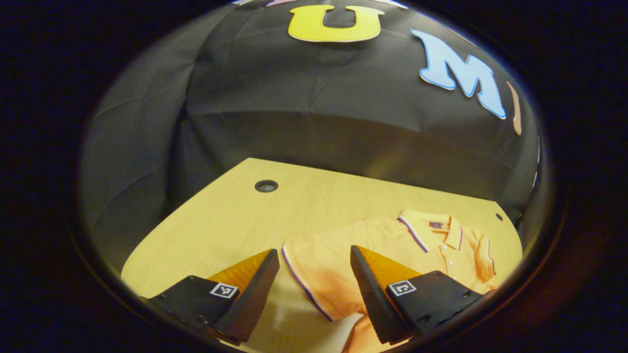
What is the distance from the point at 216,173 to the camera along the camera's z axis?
59.0cm

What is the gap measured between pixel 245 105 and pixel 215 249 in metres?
0.472

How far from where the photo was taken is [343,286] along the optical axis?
156 mm

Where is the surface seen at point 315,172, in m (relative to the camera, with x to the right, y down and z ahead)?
(0.004, -0.027, 0.447)

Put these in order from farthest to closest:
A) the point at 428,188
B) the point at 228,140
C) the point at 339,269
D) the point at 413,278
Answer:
the point at 228,140
the point at 428,188
the point at 339,269
the point at 413,278

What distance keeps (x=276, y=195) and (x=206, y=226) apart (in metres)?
0.169

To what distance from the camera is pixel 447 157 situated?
0.352 m

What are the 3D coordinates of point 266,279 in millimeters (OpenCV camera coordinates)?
(-37, 87, 96)

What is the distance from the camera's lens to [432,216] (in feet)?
0.903

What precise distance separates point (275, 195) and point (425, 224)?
0.333 meters

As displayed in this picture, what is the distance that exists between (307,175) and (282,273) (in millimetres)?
304

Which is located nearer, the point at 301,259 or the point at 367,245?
the point at 301,259

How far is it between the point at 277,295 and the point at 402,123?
0.486m

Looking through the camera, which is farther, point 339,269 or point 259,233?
point 259,233

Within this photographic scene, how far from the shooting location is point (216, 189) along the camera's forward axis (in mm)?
323

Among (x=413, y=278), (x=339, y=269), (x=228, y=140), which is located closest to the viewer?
(x=413, y=278)

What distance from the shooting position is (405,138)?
366mm

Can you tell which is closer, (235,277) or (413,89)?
(235,277)

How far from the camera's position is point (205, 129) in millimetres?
496

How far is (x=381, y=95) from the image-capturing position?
13.12 inches

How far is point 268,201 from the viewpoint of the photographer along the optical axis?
315 mm

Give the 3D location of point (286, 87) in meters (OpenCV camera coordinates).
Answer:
(-0.080, -0.309, 0.376)

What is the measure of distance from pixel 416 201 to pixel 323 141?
1.065ft
